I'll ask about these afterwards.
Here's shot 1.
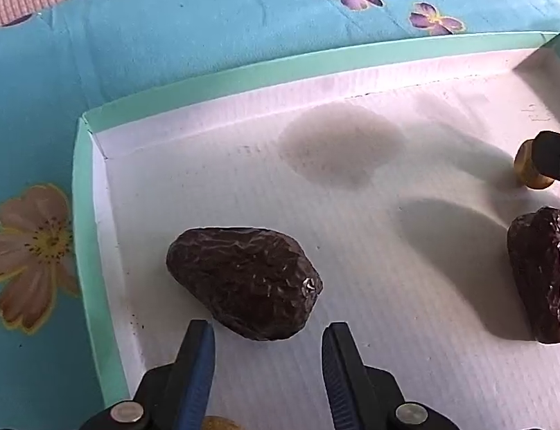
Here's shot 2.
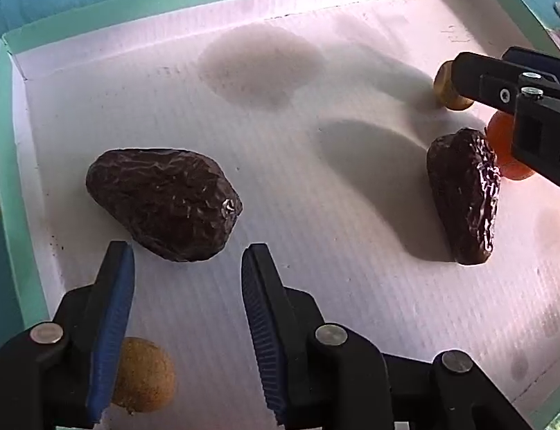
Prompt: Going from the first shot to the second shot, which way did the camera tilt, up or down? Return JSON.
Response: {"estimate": "down"}

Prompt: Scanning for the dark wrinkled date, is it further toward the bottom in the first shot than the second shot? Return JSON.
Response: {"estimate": "yes"}

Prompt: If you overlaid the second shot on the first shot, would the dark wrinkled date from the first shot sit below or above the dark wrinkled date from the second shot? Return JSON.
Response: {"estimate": "below"}

